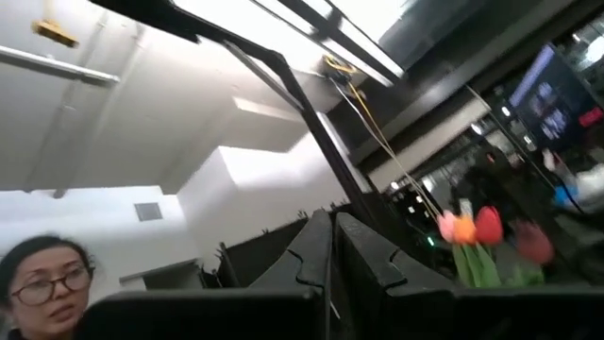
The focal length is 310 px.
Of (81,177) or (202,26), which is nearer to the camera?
(202,26)

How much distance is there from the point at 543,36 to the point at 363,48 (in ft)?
6.81

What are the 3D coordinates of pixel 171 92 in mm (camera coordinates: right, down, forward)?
(-1223, -701, 2718)

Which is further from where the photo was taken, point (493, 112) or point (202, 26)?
point (493, 112)

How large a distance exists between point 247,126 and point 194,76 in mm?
914

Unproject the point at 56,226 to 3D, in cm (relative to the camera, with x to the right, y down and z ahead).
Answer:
(-234.3, 51.4, 281.5)

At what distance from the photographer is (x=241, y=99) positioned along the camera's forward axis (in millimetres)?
3253

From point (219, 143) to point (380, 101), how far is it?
75.47 inches

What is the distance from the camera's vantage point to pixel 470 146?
3.29 metres

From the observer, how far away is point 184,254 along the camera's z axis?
3.48m

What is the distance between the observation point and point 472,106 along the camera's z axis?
318.9 cm

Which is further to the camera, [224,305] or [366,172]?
[366,172]

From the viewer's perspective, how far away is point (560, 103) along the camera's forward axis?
3.697 feet

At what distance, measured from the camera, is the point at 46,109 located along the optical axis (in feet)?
7.38

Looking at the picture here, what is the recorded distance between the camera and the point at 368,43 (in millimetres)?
2128

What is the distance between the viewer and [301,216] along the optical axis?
337.3cm

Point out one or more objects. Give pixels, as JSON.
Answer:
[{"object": "person", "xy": [42, 274]}]

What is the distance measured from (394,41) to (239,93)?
1.64 metres
